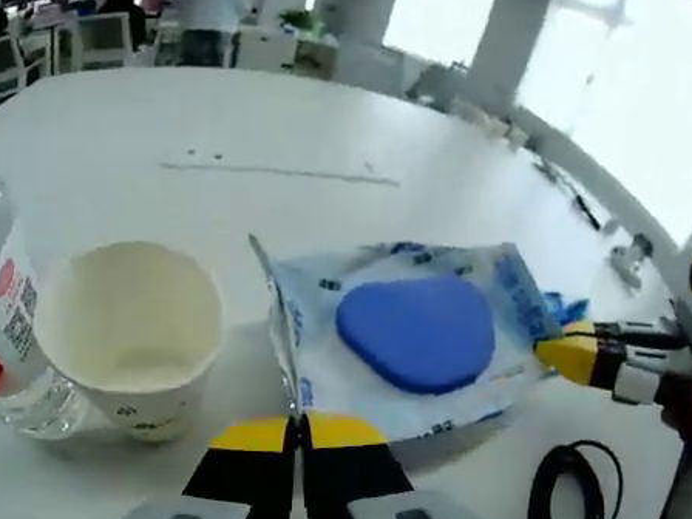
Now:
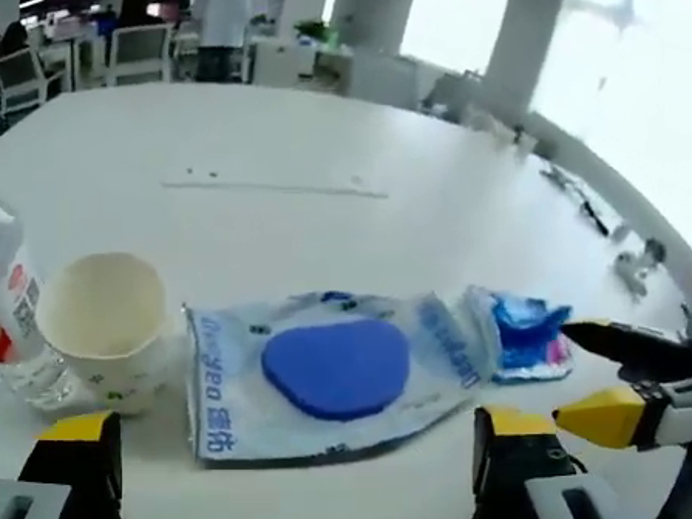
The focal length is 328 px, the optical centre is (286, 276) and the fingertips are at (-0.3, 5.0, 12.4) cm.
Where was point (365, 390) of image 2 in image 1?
[455, 356]
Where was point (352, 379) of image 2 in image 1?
[441, 343]
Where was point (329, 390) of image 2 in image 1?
[418, 356]
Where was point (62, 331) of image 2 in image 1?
[70, 346]
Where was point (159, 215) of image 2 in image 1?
[164, 199]
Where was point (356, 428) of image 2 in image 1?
[452, 402]
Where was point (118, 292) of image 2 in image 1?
[147, 291]
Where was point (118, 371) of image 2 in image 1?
[163, 400]
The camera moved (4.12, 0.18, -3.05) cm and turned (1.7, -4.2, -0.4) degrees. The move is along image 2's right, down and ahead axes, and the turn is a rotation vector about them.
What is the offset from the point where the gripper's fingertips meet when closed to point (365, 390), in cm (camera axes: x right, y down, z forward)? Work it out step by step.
In image 1: (455, 356)
Lens distortion: too large to triangulate
Depth by eye ≈ 20.4 cm
Right of the camera ≈ 5.2 cm
Down from the camera ≈ 7.5 cm
From the fingertips = (right, down, depth) − fingertips = (5.2, 7.5, 20.4) − (-0.3, 5.0, 12.4) = (5.5, 2.5, 8.0) cm
Between the fingers? no
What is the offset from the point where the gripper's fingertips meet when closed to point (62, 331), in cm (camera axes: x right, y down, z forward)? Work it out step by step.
In image 1: (70, 346)
Lens distortion: too large to triangulate
Depth by eye ≈ 13.5 cm
Right of the camera ≈ -11.3 cm
Down from the camera ≈ 2.8 cm
From the fingertips = (right, down, depth) − fingertips = (-11.3, 2.8, 13.5) − (-0.3, 5.0, 12.4) = (-11.0, -2.2, 1.1) cm
Between the fingers? no
